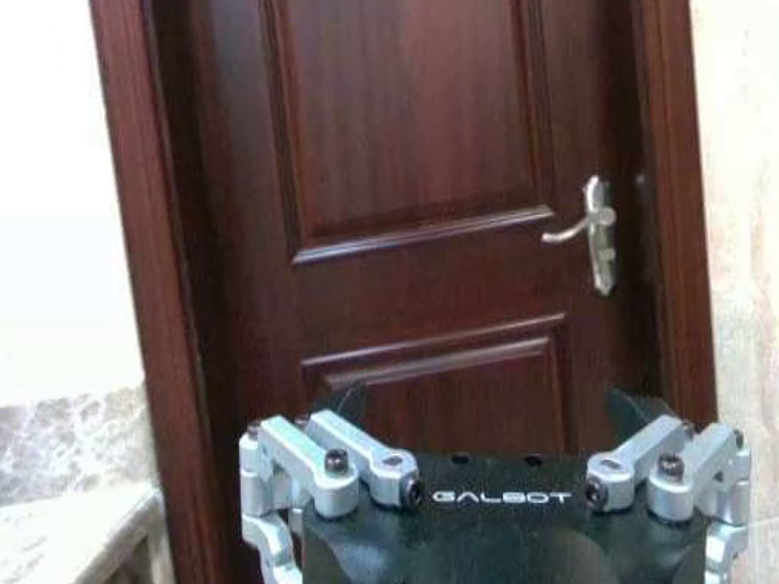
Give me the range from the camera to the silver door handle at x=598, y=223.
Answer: 82.9 cm
